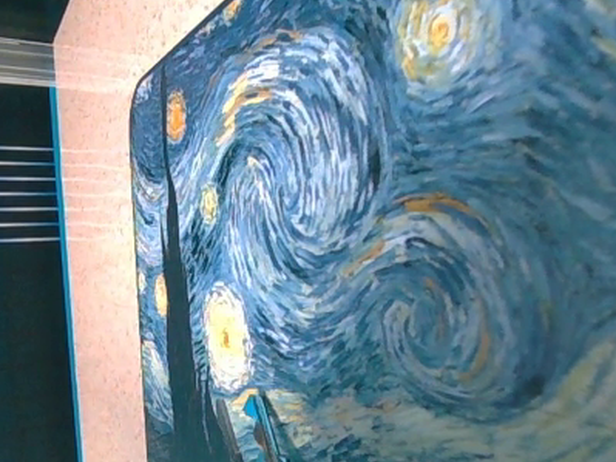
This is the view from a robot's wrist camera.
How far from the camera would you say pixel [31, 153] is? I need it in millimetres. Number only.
714
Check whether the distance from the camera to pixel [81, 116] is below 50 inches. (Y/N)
Y
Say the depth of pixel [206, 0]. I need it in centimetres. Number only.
31.5
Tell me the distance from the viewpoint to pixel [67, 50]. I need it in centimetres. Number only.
60.7
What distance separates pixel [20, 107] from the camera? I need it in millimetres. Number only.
715
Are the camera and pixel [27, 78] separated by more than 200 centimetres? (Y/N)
N
